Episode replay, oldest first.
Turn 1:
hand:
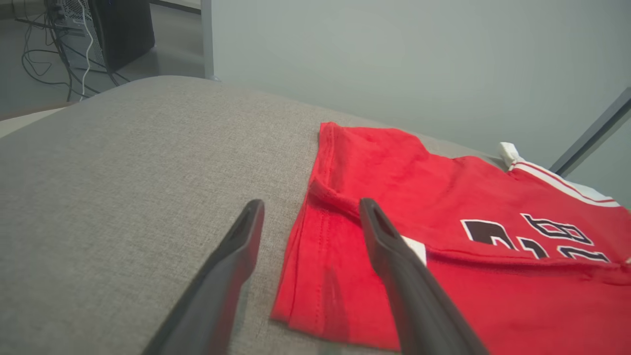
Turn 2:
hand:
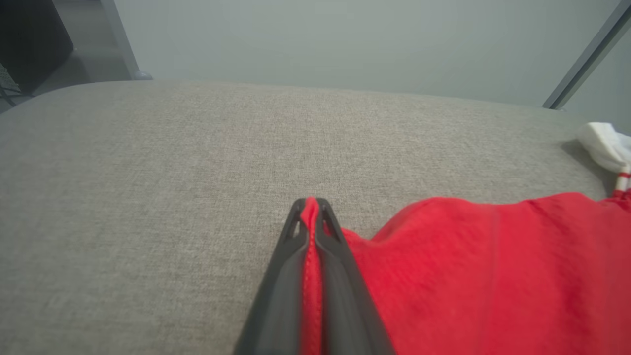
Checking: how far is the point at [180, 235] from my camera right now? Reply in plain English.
The camera is separated from the point at [180, 235] by 11.8 cm.
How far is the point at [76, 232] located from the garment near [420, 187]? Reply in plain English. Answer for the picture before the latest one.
The straight-line distance between the point at [76, 232] and the garment near [420, 187] is 26.8 cm.
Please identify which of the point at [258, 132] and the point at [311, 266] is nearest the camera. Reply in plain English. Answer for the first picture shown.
From the camera's viewpoint, the closer of the point at [258, 132] and the point at [311, 266] is the point at [311, 266].
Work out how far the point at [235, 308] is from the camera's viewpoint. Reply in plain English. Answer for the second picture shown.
Measured from the camera, the point at [235, 308] is 9.8 cm away.
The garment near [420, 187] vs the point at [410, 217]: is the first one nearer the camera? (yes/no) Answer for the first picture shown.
no
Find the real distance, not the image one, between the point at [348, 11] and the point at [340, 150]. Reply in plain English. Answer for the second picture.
Going straight from the point at [348, 11] to the point at [340, 150] covers 40.6 cm.
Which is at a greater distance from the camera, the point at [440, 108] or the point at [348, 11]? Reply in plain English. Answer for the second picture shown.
Ranking the point at [440, 108] and the point at [348, 11] by depth, the farther comes out as the point at [348, 11].
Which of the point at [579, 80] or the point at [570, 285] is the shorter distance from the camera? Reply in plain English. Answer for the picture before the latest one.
The point at [579, 80] and the point at [570, 285] differ in depth, and the closer of them is the point at [570, 285].
